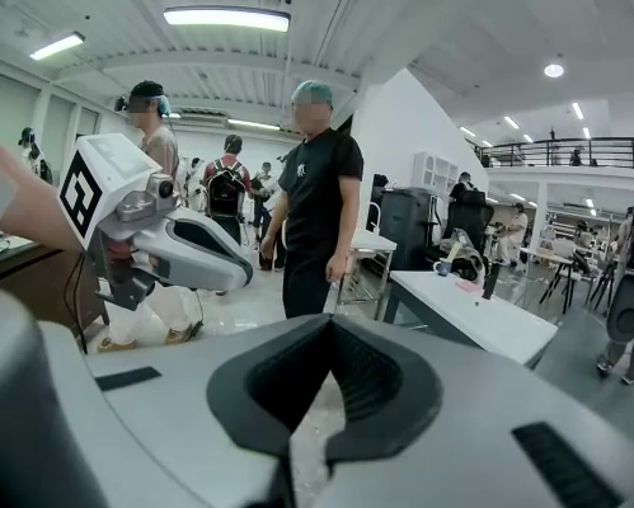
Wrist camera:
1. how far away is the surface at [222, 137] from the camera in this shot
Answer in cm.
437.2
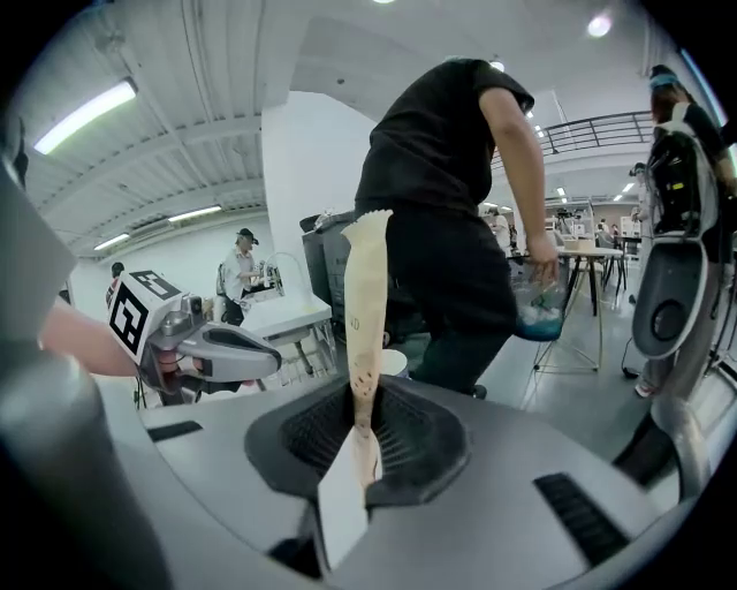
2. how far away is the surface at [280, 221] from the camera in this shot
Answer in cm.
136.1
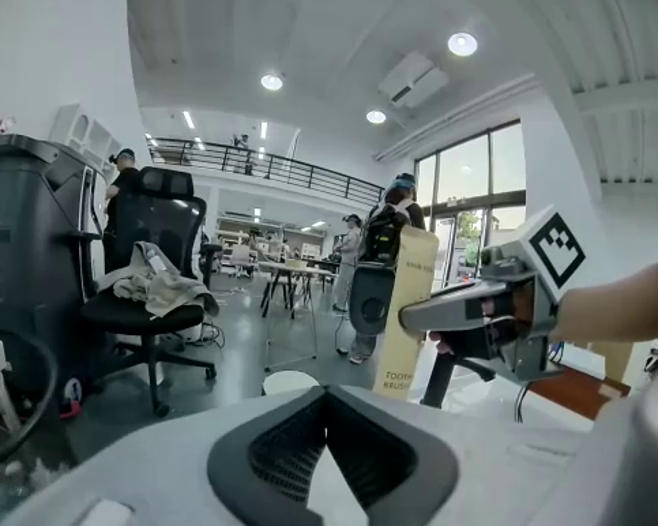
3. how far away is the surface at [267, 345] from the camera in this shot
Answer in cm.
153.9
